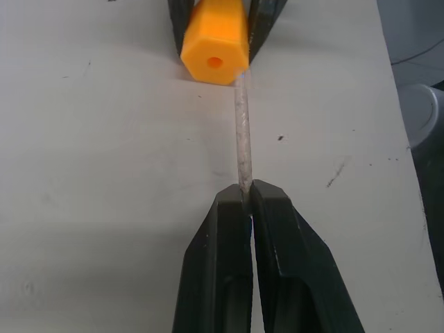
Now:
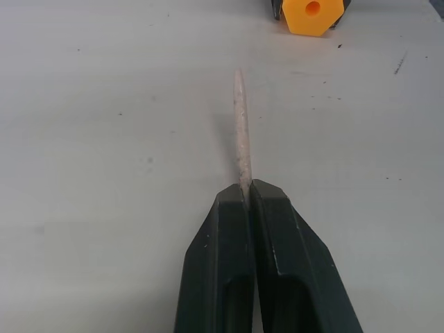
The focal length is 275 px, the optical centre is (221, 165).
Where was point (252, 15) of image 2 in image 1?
hidden
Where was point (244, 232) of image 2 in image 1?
on the gripper
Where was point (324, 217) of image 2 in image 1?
out of view
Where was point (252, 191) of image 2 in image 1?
on the gripper
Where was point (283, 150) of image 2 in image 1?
hidden
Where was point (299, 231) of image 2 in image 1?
on the gripper
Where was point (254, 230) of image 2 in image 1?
on the gripper
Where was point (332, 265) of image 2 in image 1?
on the gripper
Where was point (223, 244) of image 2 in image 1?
on the gripper
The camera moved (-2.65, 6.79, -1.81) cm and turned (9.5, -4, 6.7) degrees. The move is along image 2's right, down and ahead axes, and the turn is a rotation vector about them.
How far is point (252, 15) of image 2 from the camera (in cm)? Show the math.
Match in image 1: hidden, so can't triangulate
Estimated depth ≈ 17.3 cm
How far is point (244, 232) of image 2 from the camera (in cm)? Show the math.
Match in image 1: it moves with the camera, so can't triangulate
Estimated depth ≈ 6.5 cm
